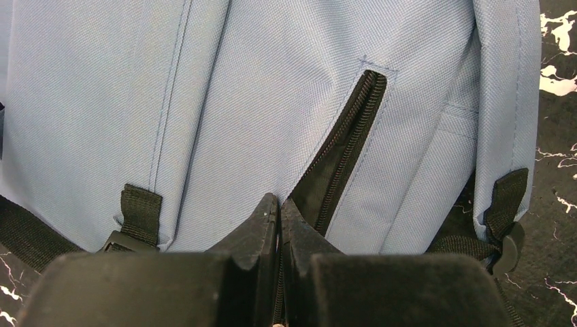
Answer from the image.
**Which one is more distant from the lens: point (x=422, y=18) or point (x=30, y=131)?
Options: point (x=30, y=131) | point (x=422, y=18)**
point (x=30, y=131)

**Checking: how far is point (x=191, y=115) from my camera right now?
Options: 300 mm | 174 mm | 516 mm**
174 mm

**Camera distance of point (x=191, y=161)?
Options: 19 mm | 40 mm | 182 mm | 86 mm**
182 mm

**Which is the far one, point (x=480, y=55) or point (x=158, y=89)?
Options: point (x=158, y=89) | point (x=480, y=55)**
point (x=158, y=89)

